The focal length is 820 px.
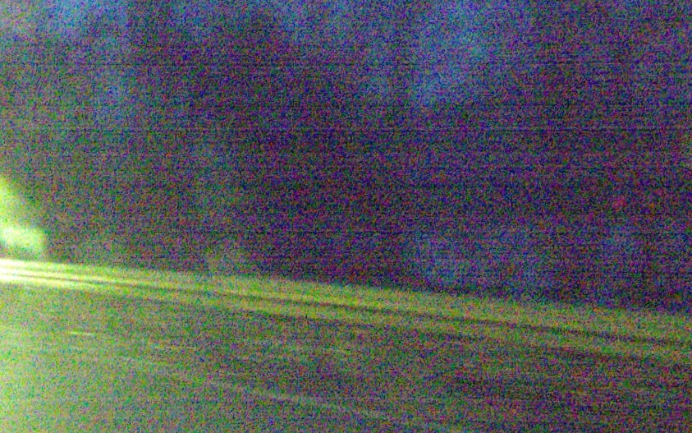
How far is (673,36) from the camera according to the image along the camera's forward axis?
27815 millimetres

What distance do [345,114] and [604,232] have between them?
13248mm

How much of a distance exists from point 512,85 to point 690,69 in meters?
5.74

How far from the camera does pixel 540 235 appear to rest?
2937cm

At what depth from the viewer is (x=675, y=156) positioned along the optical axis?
2822cm

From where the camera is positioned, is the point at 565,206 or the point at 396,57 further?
the point at 396,57

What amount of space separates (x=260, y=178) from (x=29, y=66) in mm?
29744

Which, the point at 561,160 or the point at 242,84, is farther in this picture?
the point at 242,84

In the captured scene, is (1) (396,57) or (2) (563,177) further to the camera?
(1) (396,57)

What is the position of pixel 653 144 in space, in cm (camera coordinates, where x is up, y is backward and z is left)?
(303, -3648, -1299)

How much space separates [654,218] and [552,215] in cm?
578

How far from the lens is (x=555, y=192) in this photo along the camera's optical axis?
28712 mm

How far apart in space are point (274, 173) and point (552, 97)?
1600 centimetres

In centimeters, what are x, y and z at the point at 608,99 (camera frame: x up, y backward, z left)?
(432, -3218, -987)

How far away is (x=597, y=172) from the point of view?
35.1 metres

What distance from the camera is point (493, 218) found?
26476 millimetres

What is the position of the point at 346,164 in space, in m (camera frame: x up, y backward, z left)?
(2.43, -39.74, 0.10)

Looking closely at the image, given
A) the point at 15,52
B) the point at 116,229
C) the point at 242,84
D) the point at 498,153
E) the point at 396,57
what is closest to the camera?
the point at 498,153

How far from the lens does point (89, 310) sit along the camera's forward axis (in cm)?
1013

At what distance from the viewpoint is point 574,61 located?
3245cm

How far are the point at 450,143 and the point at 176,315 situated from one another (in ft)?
90.9

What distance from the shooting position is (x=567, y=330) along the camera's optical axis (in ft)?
94.5

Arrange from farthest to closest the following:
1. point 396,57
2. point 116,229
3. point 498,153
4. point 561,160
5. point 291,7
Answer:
point 116,229, point 396,57, point 561,160, point 498,153, point 291,7
